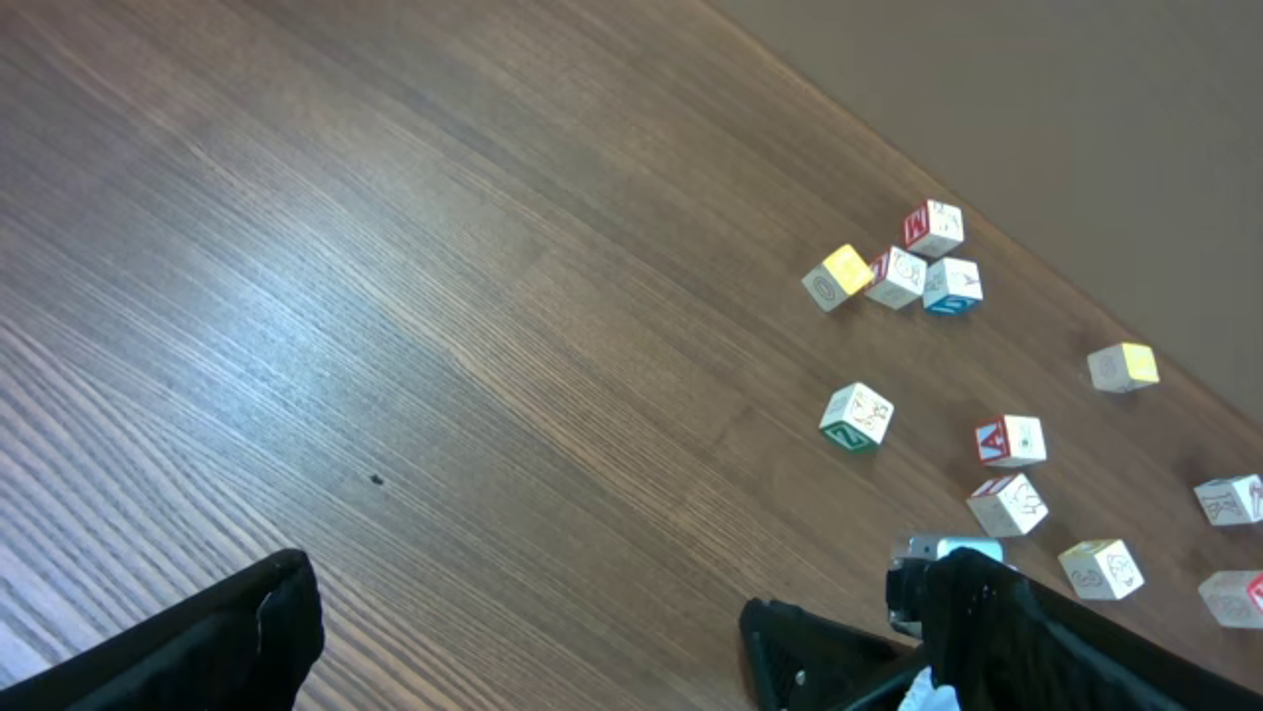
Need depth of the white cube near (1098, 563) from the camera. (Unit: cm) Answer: The white cube near (1098, 563) sits about 41.7 cm away.
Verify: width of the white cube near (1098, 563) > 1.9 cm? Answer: Yes.
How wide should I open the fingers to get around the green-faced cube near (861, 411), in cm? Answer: 3.9 cm, roughly.
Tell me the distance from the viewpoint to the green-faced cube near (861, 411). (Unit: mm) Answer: Estimated at 405 mm.
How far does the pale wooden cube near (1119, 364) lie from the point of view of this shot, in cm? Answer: The camera is 49.5 cm from the pale wooden cube near (1119, 364).
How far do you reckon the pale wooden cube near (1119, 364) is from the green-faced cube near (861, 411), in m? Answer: Just about 0.254 m.
